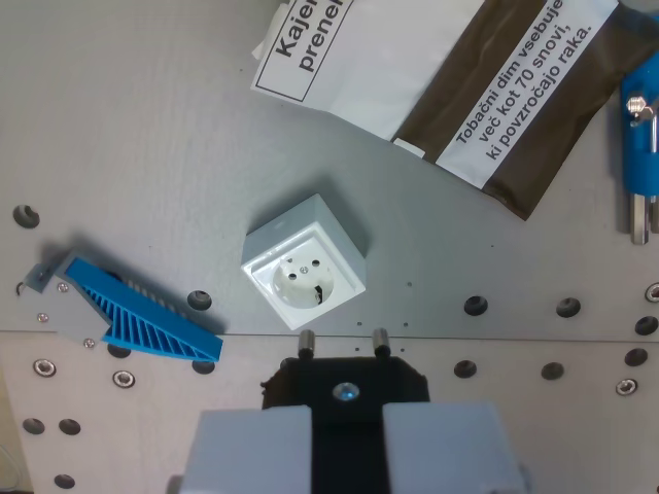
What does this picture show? It shows a gripper's view of a metal work surface with a power socket, a printed packet and some blue items on it.
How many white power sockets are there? Just one
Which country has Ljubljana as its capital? Slovenia
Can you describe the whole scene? A grey metal work surface with many holes is seen from above, with a white power socket near the middle. A blue and grey object with ribs lies to the left, and a brown and white packet with printed text lies at the top right. Part of a blue tool with metal ends shows at the right edge, and the gripper is at the bottom.
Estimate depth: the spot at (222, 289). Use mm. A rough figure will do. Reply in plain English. 467 mm.
